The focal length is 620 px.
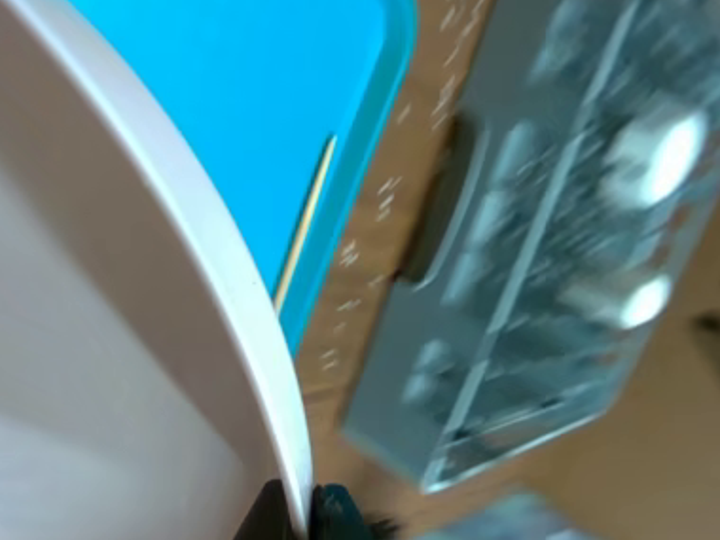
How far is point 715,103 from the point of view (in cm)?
79.8

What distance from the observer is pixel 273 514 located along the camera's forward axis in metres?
0.08

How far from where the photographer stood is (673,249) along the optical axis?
866 millimetres

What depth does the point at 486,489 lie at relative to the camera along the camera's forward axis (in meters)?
1.01

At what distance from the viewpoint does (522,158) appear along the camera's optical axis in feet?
1.66

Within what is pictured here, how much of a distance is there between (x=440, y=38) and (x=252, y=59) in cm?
18.1

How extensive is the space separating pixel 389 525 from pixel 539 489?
0.44m

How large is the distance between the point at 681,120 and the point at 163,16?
56.7 centimetres

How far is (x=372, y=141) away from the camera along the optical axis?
17.36 inches

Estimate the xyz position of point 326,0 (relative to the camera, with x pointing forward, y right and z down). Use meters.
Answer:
(0.378, -0.021, -0.163)

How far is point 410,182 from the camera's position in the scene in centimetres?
52.2

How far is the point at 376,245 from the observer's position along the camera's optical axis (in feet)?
1.71

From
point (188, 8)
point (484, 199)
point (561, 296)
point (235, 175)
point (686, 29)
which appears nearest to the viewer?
point (188, 8)

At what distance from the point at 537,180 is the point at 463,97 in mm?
96

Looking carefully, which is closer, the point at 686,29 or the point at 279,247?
the point at 279,247

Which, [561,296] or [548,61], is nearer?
[548,61]

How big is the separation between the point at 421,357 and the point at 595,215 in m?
0.33

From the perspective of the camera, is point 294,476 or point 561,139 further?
point 561,139

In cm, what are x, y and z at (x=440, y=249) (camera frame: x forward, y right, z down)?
(53.5, 6.7, -1.7)

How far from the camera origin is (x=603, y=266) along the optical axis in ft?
2.51

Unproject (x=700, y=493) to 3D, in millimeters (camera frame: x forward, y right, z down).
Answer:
(966, 514, 341)

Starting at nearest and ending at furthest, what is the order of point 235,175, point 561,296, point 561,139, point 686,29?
point 235,175
point 561,139
point 686,29
point 561,296

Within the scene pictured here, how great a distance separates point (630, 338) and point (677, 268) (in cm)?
11.5
